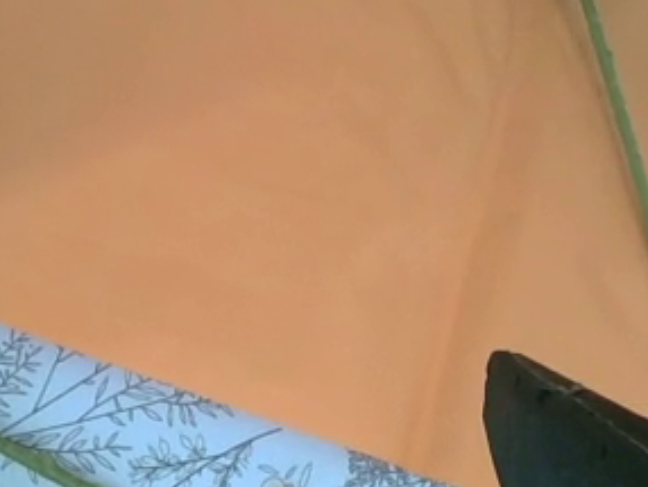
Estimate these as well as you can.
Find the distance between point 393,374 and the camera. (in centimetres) 31.9 cm
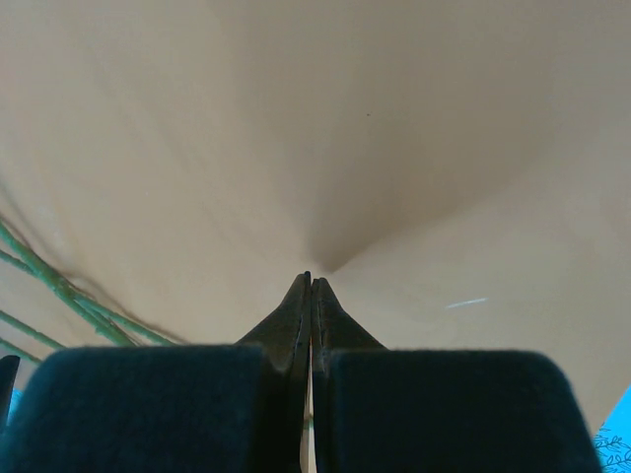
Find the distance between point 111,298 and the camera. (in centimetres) 24.7 cm
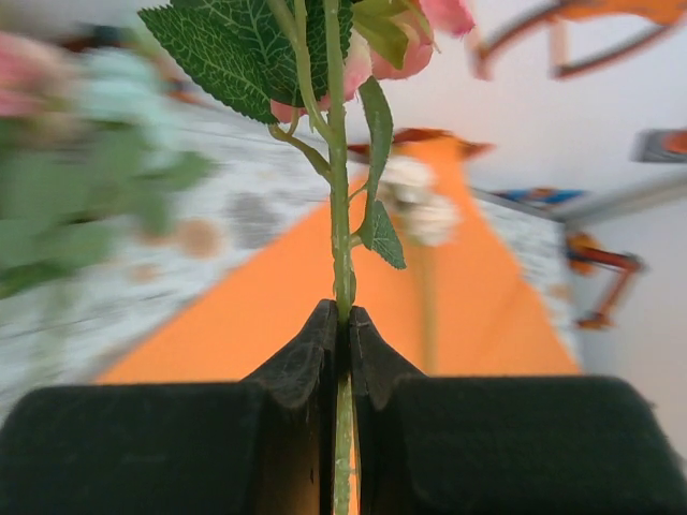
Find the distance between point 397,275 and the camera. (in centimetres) 50.9 cm
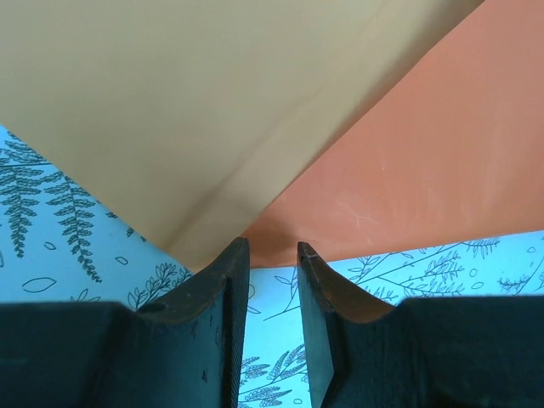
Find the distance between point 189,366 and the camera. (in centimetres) 6.3 cm
